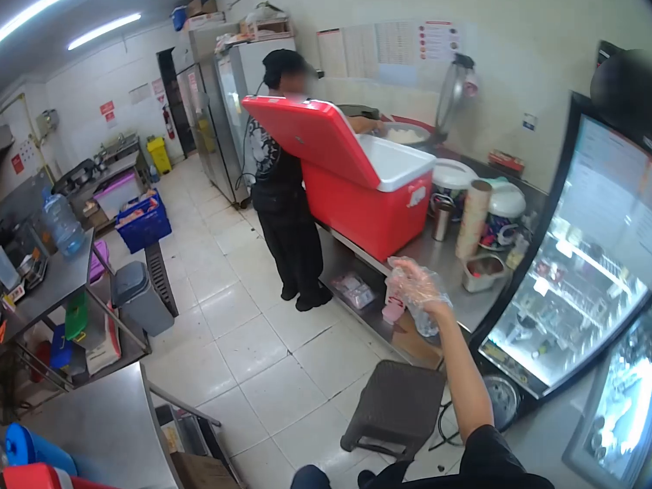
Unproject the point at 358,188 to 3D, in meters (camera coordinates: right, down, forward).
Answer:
(0.098, -0.167, 0.780)

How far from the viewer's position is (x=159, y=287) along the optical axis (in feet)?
6.693

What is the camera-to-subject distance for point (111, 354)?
1369 millimetres

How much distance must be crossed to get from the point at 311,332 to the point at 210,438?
37.17 inches

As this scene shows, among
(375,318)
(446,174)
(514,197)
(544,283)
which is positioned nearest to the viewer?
(544,283)

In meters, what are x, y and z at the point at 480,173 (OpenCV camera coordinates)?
(0.840, -0.378, 1.228)

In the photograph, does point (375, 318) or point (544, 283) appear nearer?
point (544, 283)

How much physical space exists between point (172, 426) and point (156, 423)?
461 millimetres

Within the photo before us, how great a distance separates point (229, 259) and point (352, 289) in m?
1.265

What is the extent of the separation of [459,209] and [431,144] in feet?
1.150

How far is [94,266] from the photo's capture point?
1.767m

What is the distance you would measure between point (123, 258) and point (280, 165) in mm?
2454

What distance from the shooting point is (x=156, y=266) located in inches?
91.74

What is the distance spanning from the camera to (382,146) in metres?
1.050

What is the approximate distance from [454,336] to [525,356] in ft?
3.847

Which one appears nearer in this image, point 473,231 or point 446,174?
point 473,231

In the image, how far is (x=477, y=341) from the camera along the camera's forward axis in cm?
107.2

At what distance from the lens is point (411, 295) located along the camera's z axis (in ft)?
1.453

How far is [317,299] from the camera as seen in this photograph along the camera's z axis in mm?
1751

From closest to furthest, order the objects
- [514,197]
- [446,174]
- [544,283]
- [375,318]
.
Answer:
[544,283] < [514,197] < [446,174] < [375,318]

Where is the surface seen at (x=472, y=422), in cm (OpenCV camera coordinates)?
(23.9, 28.5, 30.8)

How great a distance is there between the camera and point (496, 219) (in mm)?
904
